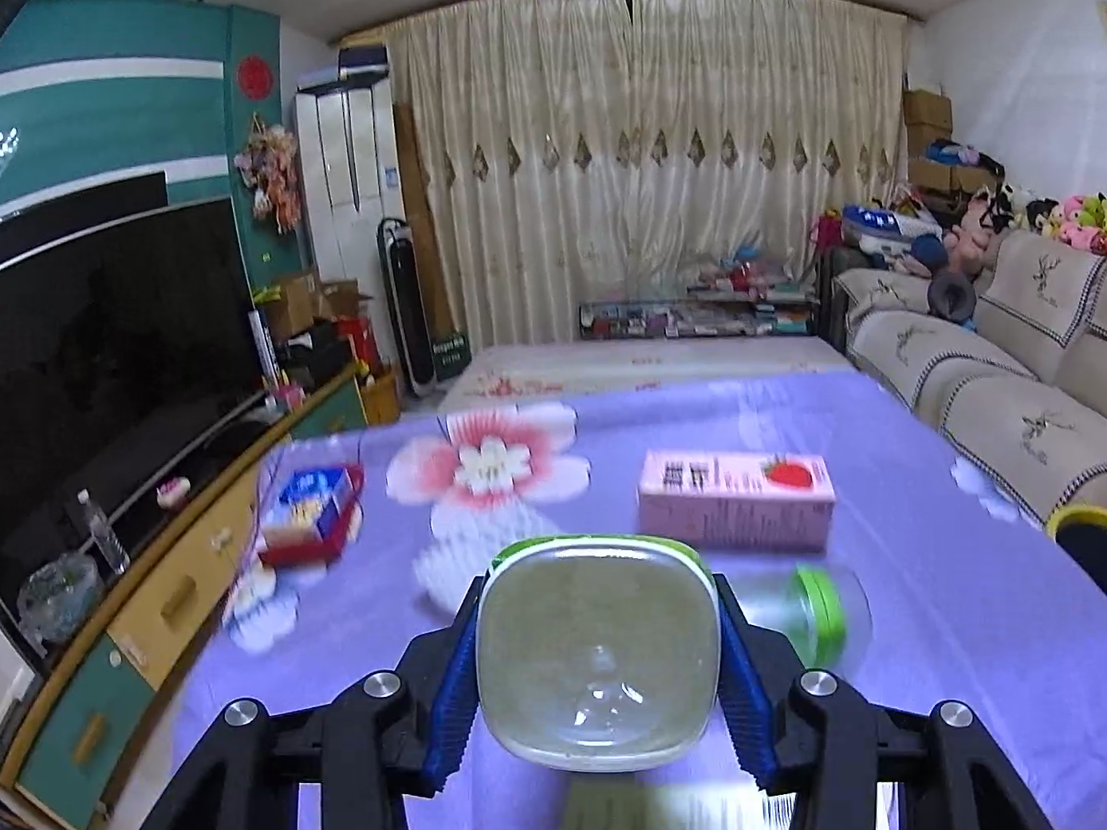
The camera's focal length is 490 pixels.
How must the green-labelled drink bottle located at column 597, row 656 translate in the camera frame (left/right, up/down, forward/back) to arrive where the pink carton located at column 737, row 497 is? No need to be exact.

Right: 85 millimeters, up: 20 millimeters, forward: 195 millimeters.

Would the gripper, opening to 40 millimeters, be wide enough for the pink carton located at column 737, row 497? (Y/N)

N.

